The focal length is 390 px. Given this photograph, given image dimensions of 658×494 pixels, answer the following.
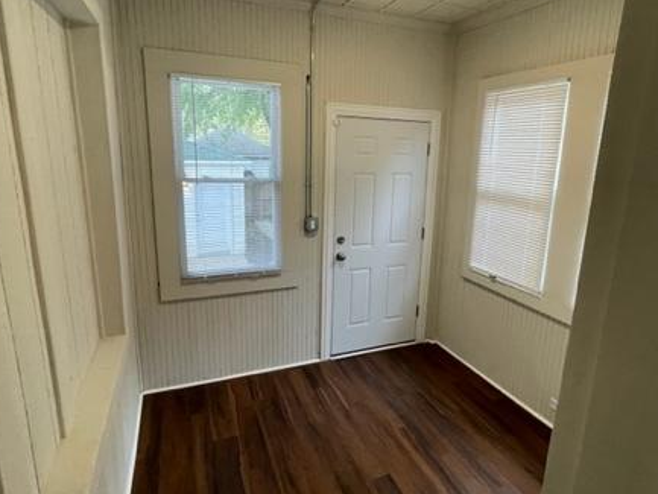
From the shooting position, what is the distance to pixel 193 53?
2361mm

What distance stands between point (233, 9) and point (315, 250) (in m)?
1.68

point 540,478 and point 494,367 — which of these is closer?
point 540,478

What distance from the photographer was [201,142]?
2506mm

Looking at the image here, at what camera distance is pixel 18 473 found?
823 millimetres

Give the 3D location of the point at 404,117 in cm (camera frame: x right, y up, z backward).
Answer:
(60, 102, -299)

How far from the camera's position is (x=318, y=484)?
2.06m

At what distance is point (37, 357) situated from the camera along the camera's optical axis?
115 centimetres

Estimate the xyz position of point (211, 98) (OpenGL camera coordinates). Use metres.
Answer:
(-0.74, 0.96, -2.48)

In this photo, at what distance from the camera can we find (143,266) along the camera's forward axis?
2552mm

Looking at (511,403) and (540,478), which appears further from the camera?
(511,403)

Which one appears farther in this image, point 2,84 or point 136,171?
point 136,171

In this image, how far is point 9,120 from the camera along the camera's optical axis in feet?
3.46

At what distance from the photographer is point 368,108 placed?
9.37ft

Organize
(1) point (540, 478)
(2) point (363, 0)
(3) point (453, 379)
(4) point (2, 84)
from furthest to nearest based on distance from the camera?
(3) point (453, 379), (2) point (363, 0), (1) point (540, 478), (4) point (2, 84)

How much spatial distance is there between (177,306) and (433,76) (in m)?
2.56

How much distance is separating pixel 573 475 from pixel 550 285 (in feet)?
7.03

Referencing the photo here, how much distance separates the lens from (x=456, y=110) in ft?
10.0

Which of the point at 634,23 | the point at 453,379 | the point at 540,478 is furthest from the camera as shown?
the point at 453,379

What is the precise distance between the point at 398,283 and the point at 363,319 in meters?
0.43

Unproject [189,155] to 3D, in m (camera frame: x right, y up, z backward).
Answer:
(-0.89, 0.59, -2.51)

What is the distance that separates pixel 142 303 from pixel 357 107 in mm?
2005

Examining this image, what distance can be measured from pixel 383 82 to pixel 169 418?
2.72 m
